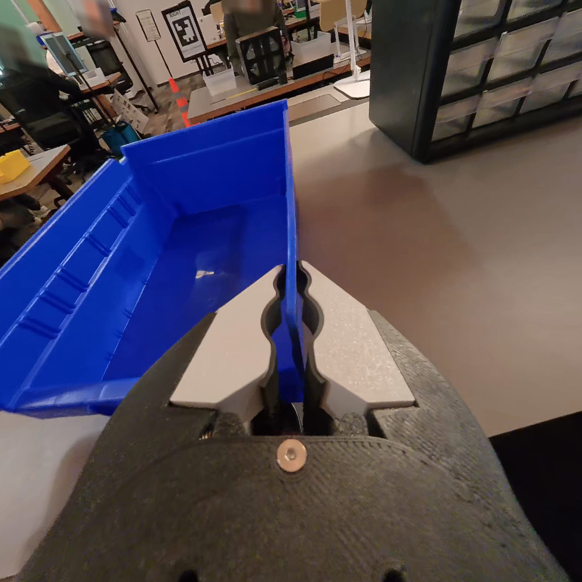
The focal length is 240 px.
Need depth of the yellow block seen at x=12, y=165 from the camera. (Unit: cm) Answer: about 166.3 cm
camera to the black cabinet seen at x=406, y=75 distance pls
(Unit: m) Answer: about 0.285 m
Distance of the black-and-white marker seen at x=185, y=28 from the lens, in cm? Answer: about 201.7 cm
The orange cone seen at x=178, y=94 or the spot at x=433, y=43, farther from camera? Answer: the orange cone seen at x=178, y=94
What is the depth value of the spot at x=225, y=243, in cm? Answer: about 30.3 cm
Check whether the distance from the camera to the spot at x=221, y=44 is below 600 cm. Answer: yes
